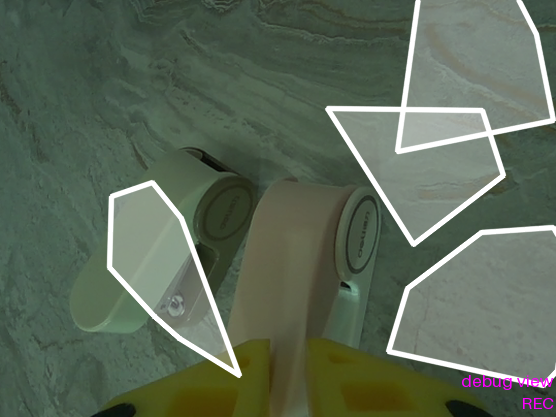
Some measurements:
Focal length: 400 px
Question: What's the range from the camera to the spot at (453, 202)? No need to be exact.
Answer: 11cm

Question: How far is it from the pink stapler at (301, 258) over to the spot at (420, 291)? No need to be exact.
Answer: 4cm

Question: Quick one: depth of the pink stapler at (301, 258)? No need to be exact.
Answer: 9cm

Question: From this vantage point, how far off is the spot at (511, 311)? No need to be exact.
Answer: 10cm

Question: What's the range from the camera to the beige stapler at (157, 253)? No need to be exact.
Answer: 12cm

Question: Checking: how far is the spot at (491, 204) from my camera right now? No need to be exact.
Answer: 10cm

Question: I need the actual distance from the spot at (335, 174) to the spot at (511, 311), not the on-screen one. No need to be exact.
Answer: 6cm

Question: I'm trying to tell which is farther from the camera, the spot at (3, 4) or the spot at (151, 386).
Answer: the spot at (3, 4)

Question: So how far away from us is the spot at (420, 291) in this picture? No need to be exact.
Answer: 11cm

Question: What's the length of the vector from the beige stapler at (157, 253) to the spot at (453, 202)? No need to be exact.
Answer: 9cm

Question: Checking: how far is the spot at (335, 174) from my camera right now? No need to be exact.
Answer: 13cm

